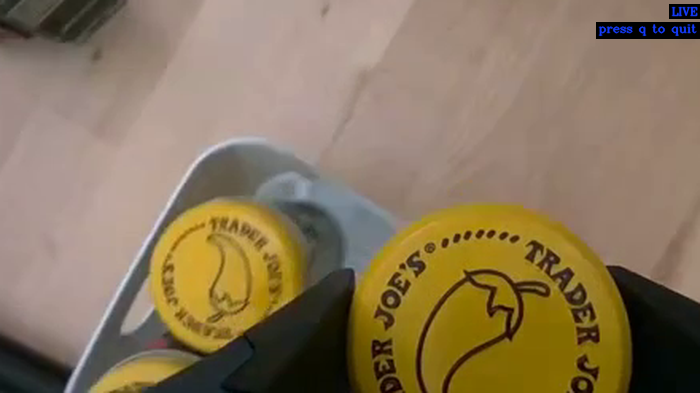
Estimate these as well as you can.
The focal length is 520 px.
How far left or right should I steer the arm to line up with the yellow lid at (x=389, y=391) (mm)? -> 16 millimeters to the left.
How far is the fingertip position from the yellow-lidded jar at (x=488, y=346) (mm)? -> 28 millimeters.
